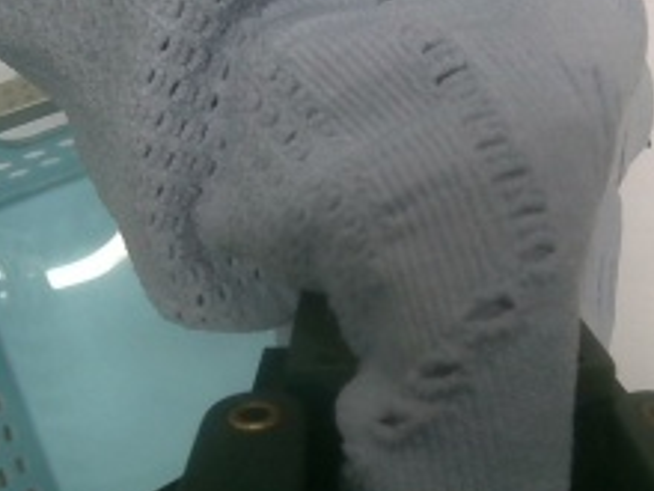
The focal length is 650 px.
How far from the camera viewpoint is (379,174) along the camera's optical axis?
75mm

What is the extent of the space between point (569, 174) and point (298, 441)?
0.141 feet

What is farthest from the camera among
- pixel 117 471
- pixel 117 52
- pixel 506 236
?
pixel 117 471

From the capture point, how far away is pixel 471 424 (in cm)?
7.1

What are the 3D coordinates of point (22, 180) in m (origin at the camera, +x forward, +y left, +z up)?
(0.293, 0.135, 0.029)

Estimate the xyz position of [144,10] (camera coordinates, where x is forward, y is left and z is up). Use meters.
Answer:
(0.088, 0.024, 0.031)

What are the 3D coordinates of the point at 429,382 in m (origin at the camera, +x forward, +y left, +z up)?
(0.072, -0.012, -0.015)

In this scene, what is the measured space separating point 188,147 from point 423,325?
43 millimetres

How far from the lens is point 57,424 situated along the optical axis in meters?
0.306

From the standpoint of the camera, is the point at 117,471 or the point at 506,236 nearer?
the point at 506,236

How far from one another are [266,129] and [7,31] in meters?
0.043

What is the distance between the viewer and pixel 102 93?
95 mm

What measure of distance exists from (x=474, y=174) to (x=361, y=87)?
1.8 centimetres

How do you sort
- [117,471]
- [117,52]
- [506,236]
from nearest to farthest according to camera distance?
1. [506,236]
2. [117,52]
3. [117,471]

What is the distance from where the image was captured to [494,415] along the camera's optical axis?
0.071 meters

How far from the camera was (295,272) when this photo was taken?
89 millimetres

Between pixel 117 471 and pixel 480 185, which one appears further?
pixel 117 471

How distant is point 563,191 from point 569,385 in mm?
23

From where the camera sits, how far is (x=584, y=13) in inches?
3.20

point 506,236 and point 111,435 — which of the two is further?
point 111,435

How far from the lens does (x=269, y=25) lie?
0.086 m

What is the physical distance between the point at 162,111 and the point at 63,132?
19.2cm

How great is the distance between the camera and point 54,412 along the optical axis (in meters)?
0.306
